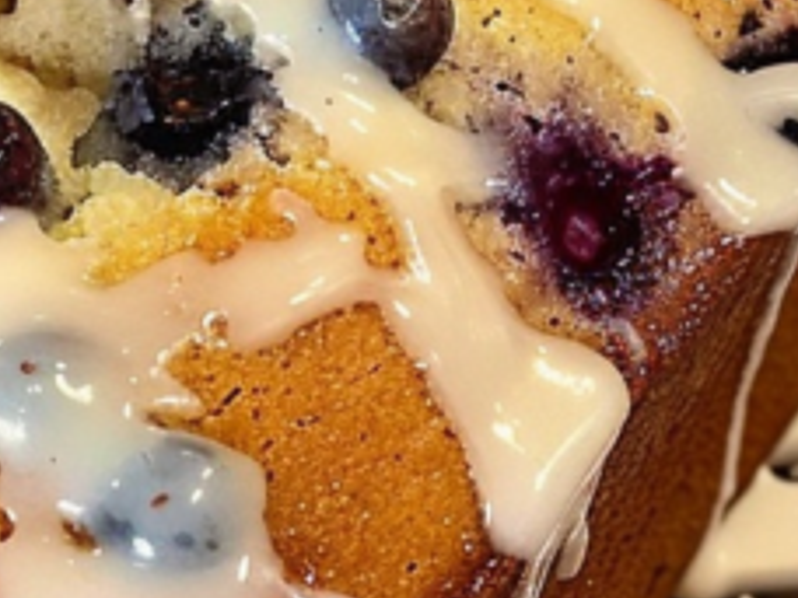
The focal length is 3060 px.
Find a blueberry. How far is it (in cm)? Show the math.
Pixel: (593, 211)
Endpoints: (533, 127), (645, 292)
Apparent size = √((645 - 533)² + (292 - 127)²) = 199 px
True size ≈ 1.6 cm
Distance = focal length · true size / apparent size = 3060 · 1.6 / 199 = 24.6 cm
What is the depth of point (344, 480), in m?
0.23
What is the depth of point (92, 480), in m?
0.22
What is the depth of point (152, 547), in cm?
22.3
